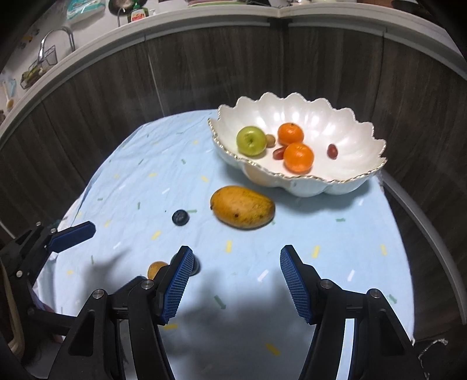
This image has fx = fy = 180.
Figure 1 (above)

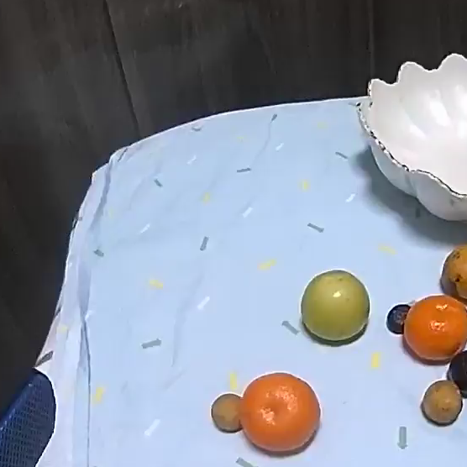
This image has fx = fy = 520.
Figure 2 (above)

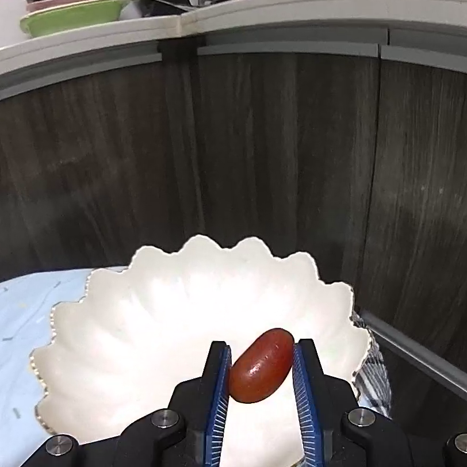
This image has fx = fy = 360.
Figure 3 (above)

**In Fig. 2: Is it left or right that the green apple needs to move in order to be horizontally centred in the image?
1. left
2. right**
1

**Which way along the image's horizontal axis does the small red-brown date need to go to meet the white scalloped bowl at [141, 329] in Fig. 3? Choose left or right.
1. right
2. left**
2

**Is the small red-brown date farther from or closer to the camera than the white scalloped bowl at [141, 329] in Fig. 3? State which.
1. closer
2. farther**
1

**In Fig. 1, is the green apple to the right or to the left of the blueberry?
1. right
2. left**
1

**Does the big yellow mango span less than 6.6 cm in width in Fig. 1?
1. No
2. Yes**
2

